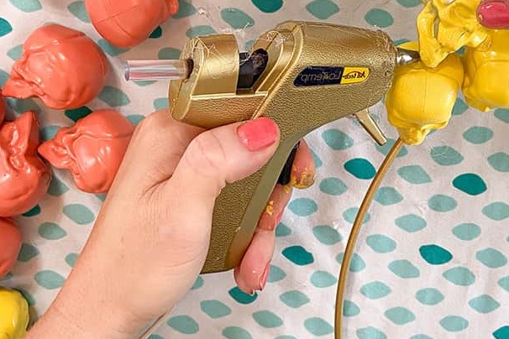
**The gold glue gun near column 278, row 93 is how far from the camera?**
42.8 cm

